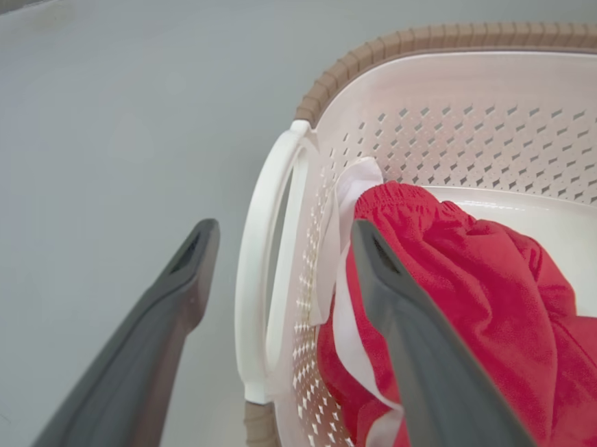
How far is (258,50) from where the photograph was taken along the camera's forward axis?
12.69 inches

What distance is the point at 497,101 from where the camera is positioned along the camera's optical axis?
0.627 ft

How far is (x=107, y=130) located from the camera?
305 millimetres

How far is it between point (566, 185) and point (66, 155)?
0.410m

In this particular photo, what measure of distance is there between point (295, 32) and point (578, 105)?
245mm

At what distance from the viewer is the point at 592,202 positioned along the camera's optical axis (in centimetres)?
24.0

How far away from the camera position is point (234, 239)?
27.0cm

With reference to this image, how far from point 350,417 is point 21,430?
256mm

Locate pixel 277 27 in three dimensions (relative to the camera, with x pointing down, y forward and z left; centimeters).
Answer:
(-19.8, 32.9, 2.1)

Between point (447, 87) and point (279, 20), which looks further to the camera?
point (279, 20)

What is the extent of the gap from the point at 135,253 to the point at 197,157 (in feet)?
0.324

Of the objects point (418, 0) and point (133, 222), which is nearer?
point (133, 222)

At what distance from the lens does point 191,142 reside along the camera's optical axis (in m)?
0.298

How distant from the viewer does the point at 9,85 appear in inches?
12.82

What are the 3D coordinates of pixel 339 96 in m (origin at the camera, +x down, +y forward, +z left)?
(-0.058, 0.151, -0.018)

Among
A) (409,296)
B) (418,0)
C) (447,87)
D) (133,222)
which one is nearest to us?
(409,296)

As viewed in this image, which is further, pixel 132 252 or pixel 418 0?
pixel 418 0

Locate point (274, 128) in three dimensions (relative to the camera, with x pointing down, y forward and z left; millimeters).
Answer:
(-86, 298, 22)

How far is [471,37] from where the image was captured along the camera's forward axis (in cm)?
16.0

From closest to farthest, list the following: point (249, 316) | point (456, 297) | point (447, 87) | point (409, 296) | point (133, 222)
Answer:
point (409, 296), point (249, 316), point (456, 297), point (447, 87), point (133, 222)

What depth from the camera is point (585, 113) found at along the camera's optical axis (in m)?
0.192

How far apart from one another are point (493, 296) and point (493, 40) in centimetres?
12.1

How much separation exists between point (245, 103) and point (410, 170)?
0.164m
